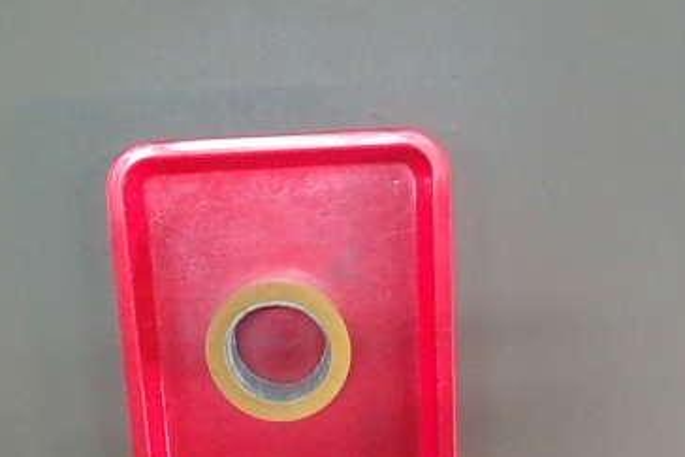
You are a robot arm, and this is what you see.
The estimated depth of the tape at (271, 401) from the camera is 58.2 centimetres.
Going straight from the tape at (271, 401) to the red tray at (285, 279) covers 10.1 centimetres.
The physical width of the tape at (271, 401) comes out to 11.4 centimetres.
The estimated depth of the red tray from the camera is 60.0 centimetres.
